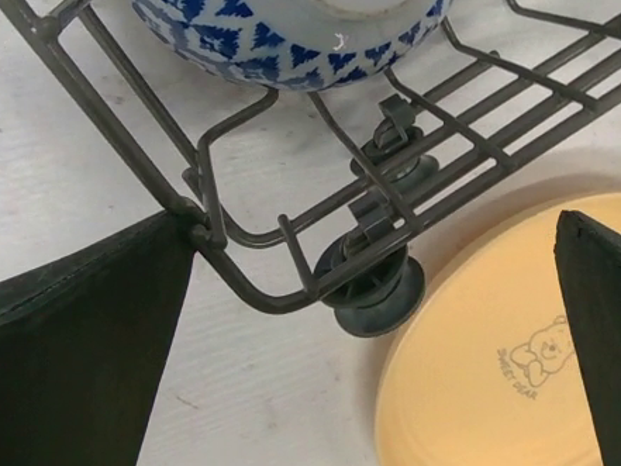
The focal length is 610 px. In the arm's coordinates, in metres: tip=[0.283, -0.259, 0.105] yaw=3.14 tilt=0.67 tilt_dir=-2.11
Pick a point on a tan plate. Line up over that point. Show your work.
Tan plate: at (483, 418)
Where the gripper would land: (291, 122)
Error right in the image ≈ 0.091 m
Error up in the image ≈ -0.169 m
Image right, in the arm's axes = (cos(yaw), sin(yaw)) = (cos(3.14), sin(3.14)) = (-1.000, 0.002)
Image up, in the arm's axes = (-sin(yaw), cos(yaw)) = (-0.002, -1.000)
Move = error right × image right + error up × image up = 0.091 × (-1.000, 0.002) + (-0.169) × (-0.002, -1.000) = (-0.091, 0.169) m
New position = tip + move = (0.283, -0.259) + (-0.091, 0.169) = (0.192, -0.090) m
Distance to move = √((-0.091)² + 0.169²) = 0.192 m
Lined up before the move (within 0.02 m)? 0.192 ≥ 0.02, so no
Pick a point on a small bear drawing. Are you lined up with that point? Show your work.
Small bear drawing: at (541, 355)
Where the gripper would land: (291, 122)
Error right in the image ≈ 0.123 m
Error up in the image ≈ -0.138 m
Image right, in the arm's axes = (cos(yaw), sin(yaw)) = (cos(3.14), sin(3.14)) = (-1.000, 0.002)
Image up, in the arm's axes = (-sin(yaw), cos(yaw)) = (-0.002, -1.000)
Move = error right × image right + error up × image up = 0.123 × (-1.000, 0.002) + (-0.138) × (-0.002, -1.000) = (-0.123, 0.138) m
New position = tip + move = (0.283, -0.259) + (-0.123, 0.138) = (0.160, -0.121) m
Distance to move = √((-0.123)² + 0.138²) = 0.185 m
Lined up (within 0.02 m)? 0.185 ≥ 0.02, so no
